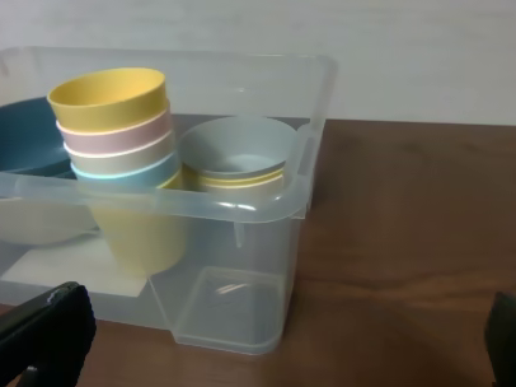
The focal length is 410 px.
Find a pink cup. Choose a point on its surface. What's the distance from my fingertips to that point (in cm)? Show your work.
Where the fingertips would meet: at (282, 323), depth ≈ 9.5 cm
Pink cup: at (118, 140), depth ≈ 25.3 cm
Forward = object depth − fingertip depth = 25.3 − 9.5 = 15.8 cm
Right of the fingertips ≈ -10.1 cm
Down from the fingertips ≈ -5.4 cm
Straight-line distance = √(forward² + right² + down²) = √(15.8² + (-10.1)² + (-5.4)²) = 19.5 cm
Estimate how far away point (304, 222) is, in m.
0.402
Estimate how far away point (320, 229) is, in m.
0.391
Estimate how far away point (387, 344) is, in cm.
28.3
